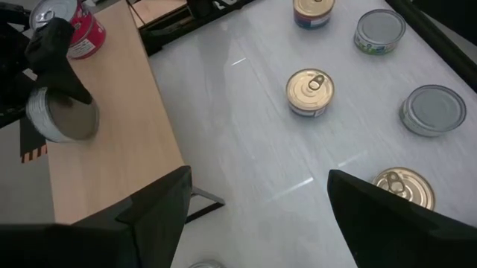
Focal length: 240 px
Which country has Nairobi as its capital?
Kenya
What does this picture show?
A view from a robot's gripper looks down on several small cans spread over a pale surface, with a wooden board at the left where another black gripper is holding a can.
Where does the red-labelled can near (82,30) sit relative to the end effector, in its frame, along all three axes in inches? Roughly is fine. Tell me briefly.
10 inches left, 3 inches up and 13 inches forward, gripper frame.
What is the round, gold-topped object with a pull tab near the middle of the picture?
A small can
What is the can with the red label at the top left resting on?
The light wooden board
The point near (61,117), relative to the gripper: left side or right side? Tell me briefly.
Easy: left.
